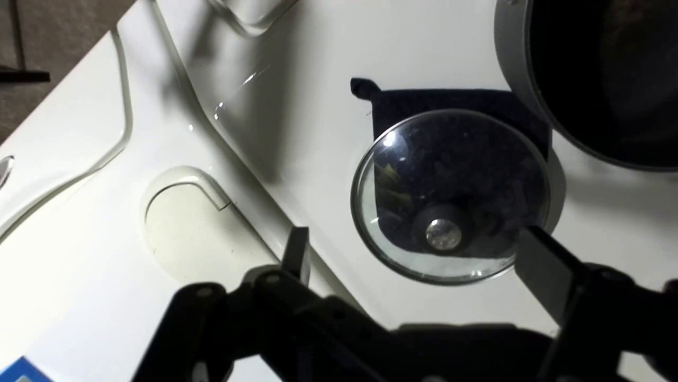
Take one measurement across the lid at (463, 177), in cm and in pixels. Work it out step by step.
Actual size ~ 18.6 cm
Edge pixels: (392, 268), (505, 124)
Apparent size = sqrt((505 - 392)**2 + (268 - 124)**2) = 183 px
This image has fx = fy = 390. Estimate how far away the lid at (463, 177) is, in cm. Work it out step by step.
Depth = focal length * actual size / apparent size = 390 * 18.6 / 183 = 39.6 cm
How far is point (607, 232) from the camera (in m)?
0.37
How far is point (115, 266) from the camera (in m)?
0.50
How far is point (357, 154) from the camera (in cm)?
38.2
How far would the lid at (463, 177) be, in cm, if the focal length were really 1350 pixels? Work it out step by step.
Depth = focal length * actual size / apparent size = 1350 * 18.6 / 183 = 137.2 cm
